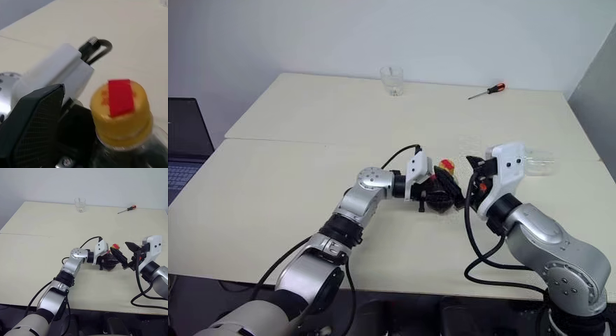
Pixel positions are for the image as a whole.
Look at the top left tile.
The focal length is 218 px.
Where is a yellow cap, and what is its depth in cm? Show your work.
Position in the image: (122, 129)
Edge pixels: (94, 121), (149, 107)
Span in pixels = √((149 - 94)² + (121 - 107)²) = 57 px
Real span ≈ 2.8 cm
Depth = focal length · real span / span in pixels = 218 · 2.8 / 57 = 10.7 cm
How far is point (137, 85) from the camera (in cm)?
11.0
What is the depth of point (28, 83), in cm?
11.6
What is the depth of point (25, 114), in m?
0.07
